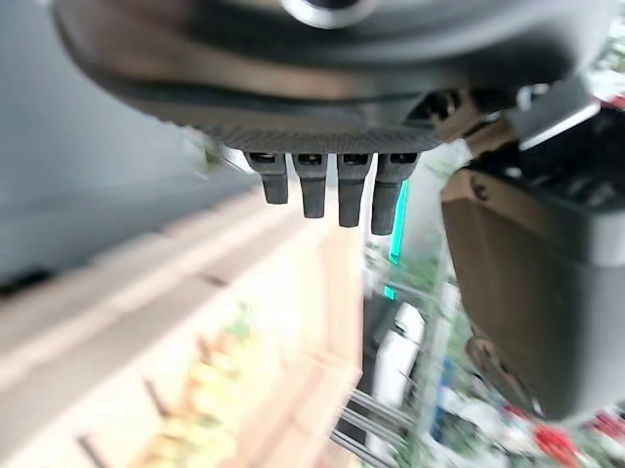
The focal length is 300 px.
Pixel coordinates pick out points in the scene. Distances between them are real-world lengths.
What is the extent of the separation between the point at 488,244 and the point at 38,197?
1.056ft

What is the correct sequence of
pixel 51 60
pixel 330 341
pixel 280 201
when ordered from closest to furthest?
pixel 280 201, pixel 51 60, pixel 330 341

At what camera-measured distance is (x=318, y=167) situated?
0.417ft

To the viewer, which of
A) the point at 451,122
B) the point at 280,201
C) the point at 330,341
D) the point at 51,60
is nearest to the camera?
the point at 451,122

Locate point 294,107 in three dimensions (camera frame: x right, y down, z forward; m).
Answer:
(-0.006, -0.025, 0.054)

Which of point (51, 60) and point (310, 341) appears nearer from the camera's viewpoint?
point (51, 60)

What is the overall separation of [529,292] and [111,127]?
0.343 m

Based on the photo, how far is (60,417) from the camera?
6.22 inches

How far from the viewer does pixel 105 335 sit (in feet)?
0.683

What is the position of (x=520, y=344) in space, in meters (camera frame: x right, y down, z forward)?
(0.046, 0.023, 0.070)

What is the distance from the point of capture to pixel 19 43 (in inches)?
8.15

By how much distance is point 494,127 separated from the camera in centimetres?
5.6

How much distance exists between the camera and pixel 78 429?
0.540ft

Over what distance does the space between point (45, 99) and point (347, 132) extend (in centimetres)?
29.2

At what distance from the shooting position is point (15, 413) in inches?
6.15

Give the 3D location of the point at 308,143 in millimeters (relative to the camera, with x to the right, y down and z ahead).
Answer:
(-5, -26, 75)

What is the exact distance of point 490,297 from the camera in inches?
2.80

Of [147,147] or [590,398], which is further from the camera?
[147,147]

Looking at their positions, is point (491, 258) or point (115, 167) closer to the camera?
point (491, 258)

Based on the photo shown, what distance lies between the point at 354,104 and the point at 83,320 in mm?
260

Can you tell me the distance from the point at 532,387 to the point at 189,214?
0.372m

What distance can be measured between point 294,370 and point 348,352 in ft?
0.353

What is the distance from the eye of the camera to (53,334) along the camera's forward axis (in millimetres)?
205
